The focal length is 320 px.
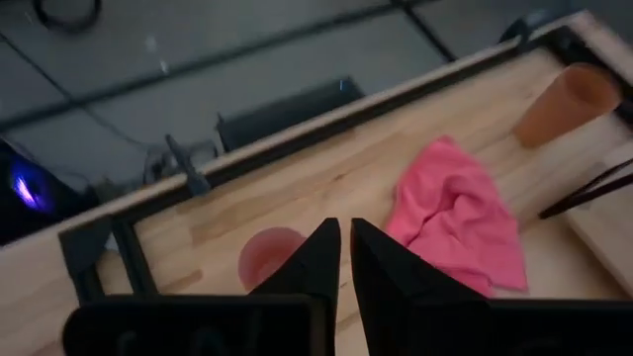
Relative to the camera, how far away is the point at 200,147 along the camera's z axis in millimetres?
1460

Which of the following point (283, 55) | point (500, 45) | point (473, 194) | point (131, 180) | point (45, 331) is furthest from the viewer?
point (283, 55)

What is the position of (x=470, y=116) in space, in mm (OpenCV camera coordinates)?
(268, -115, 563)

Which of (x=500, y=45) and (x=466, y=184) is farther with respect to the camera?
(x=500, y=45)

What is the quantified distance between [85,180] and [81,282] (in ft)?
3.941

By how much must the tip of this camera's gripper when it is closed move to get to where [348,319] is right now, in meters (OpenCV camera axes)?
(0.028, 0.157, 0.297)

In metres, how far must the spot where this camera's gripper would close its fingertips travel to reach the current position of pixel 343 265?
0.338

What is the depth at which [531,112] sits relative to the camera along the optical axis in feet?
1.700

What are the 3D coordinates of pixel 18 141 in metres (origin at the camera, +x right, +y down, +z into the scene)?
(-1.291, -0.170, 1.361)

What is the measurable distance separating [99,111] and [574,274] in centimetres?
177.9

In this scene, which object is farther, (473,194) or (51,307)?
(473,194)

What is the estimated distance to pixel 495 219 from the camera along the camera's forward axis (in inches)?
18.39

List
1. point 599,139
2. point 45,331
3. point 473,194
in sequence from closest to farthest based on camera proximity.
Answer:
1. point 45,331
2. point 473,194
3. point 599,139

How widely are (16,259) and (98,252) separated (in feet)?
0.319

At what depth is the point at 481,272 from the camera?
409 millimetres

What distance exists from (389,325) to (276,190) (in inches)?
15.91

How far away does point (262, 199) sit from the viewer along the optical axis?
45.7 centimetres

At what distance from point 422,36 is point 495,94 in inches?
62.71

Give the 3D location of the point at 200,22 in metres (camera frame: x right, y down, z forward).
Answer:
(-0.661, -0.888, 1.773)

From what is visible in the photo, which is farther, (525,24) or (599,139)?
(525,24)

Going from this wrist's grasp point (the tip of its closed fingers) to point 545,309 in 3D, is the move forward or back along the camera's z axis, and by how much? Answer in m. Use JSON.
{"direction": "back", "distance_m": 0.074}

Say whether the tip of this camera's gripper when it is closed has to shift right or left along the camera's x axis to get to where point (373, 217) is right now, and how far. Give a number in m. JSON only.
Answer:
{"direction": "right", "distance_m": 0.069}

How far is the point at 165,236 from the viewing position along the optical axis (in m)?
0.420

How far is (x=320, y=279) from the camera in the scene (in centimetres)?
6.5

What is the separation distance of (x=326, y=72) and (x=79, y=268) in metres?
1.578

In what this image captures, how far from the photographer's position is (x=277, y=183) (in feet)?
1.541

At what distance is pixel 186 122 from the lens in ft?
4.960
